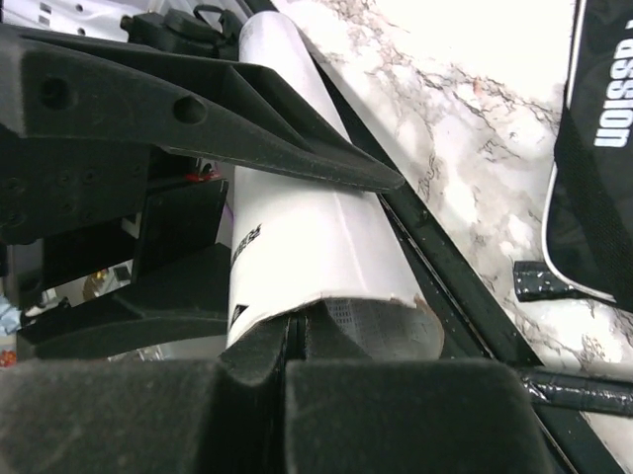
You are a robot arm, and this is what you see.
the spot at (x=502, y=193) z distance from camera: 11.6 in
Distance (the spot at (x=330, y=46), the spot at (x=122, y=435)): 16.4 in
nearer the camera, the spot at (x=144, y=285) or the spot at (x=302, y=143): the spot at (x=302, y=143)
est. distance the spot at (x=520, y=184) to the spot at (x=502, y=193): 0.5 in
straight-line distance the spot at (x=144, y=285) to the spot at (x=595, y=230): 9.4 in
